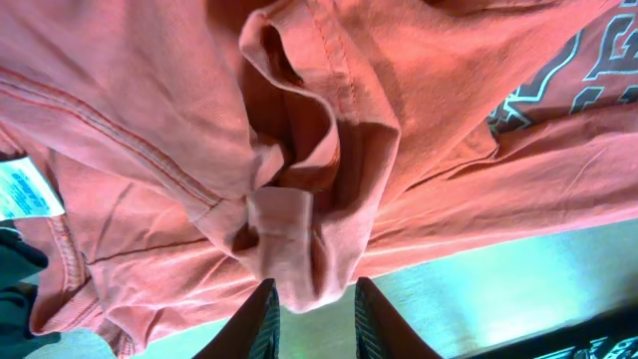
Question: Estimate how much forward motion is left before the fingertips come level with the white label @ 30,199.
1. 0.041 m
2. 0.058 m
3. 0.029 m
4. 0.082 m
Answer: 2

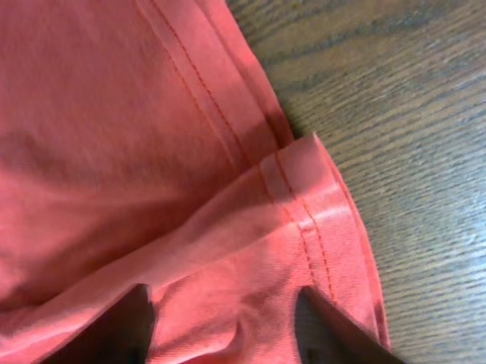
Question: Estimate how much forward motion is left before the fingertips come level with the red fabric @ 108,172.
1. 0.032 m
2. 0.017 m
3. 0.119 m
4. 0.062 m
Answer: 4

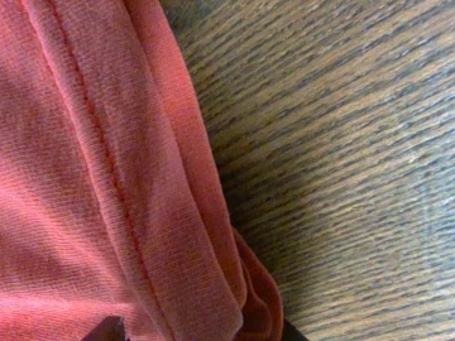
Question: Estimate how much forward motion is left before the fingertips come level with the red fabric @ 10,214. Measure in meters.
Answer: 0.014 m

